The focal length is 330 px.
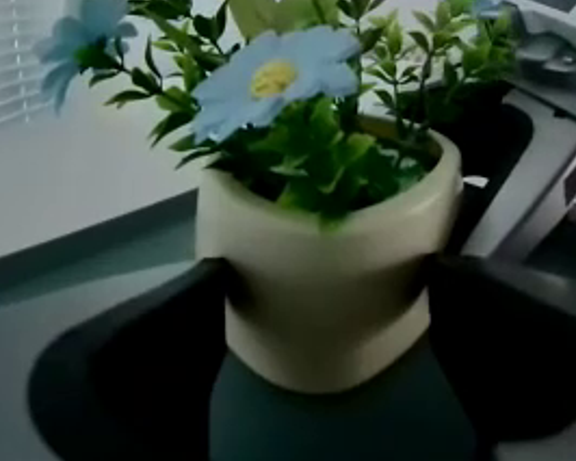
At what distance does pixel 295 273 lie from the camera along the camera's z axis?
9.7cm

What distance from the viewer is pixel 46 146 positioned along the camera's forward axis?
0.359 metres

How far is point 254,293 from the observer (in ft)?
0.381

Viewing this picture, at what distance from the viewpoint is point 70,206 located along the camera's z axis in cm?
39.9

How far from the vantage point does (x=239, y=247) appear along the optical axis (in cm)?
11.2

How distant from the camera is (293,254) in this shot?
0.306ft

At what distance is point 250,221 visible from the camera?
10.8cm
